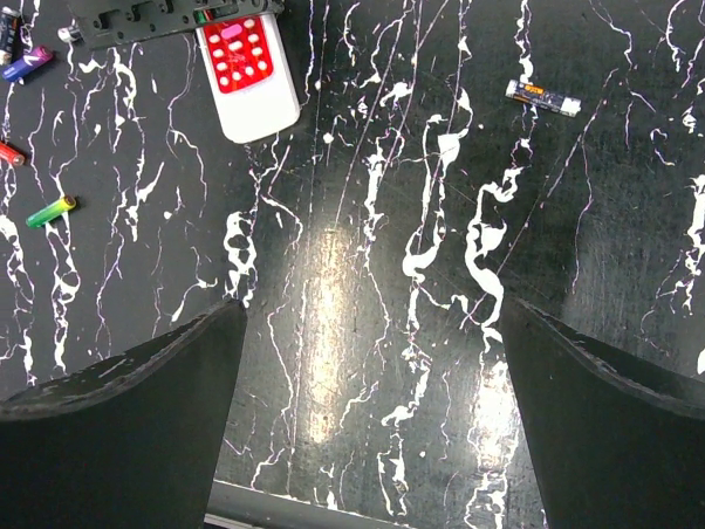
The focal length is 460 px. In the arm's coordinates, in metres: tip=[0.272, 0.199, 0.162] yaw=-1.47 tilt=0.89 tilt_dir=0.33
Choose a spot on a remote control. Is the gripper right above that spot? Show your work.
Remote control: pixel (253, 90)
Where the gripper would land: (441, 281)
Offset right in the picture ≈ -0.117 m
Offset up in the picture ≈ 0.124 m
Picture right, in the arm's axes = (cos(yaw), sin(yaw)) = (cos(-1.47), sin(-1.47)) = (0.101, -0.995)
Picture up, in the arm's axes = (-sin(yaw), cos(yaw)) = (0.995, 0.101)
Move = offset right × picture right + offset up × picture up = -0.117 × (0.101, -0.995) + 0.124 × (0.995, 0.101) = (0.112, 0.129) m
New position = tip + move = (0.272, 0.199) + (0.112, 0.129) = (0.384, 0.328) m
Length of the move = √(0.112² + 0.129²) = 0.171 m
Lined up (within 0.02 m)? 0.171 ≥ 0.02, so no
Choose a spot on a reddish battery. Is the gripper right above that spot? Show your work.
Reddish battery: pixel (8, 155)
Where the gripper would land: (441, 281)
Offset right in the picture ≈ -0.341 m
Offset up in the picture ≈ 0.100 m
Picture right, in the arm's axes = (cos(yaw), sin(yaw)) = (cos(-1.47), sin(-1.47)) = (0.101, -0.995)
Picture up, in the arm's axes = (-sin(yaw), cos(yaw)) = (0.995, 0.101)
Move = offset right × picture right + offset up × picture up = -0.341 × (0.101, -0.995) + 0.100 × (0.995, 0.101) = (0.065, 0.349) m
New position = tip + move = (0.272, 0.199) + (0.065, 0.349) = (0.337, 0.548) m
Length of the move = √(0.065² + 0.349²) = 0.355 m
Lined up (within 0.02 m)? 0.355 ≥ 0.02, so no
